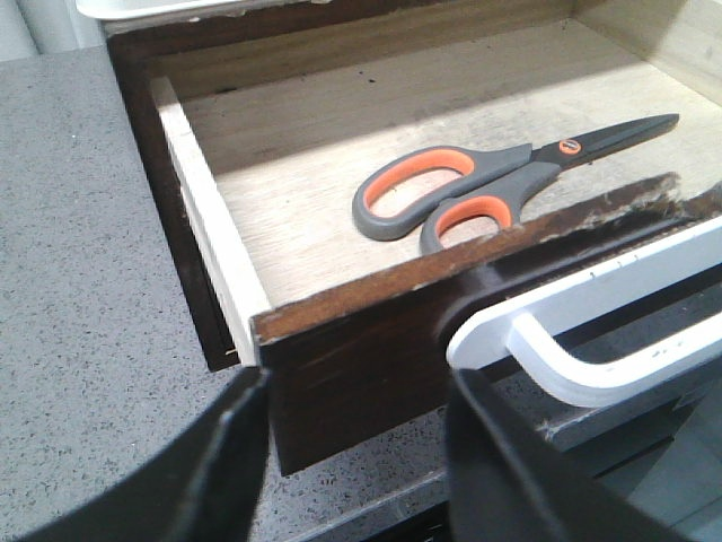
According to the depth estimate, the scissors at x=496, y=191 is 26.4 cm from the camera.
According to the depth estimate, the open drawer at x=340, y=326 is 13.9 cm from the camera.
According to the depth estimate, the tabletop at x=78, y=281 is 39.7 cm from the camera.
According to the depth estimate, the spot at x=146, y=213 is 44.8 cm from the camera.
